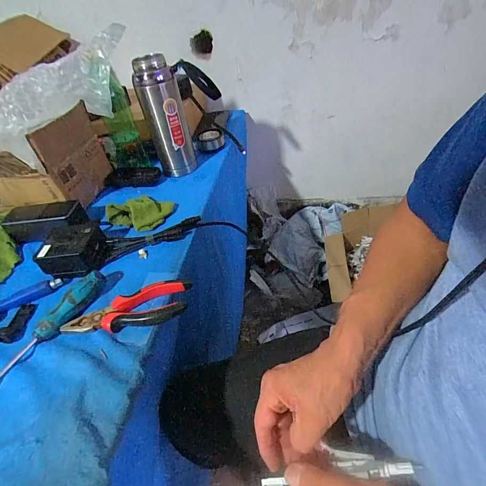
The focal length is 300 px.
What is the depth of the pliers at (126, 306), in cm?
39.3
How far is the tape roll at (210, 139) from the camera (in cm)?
69.8
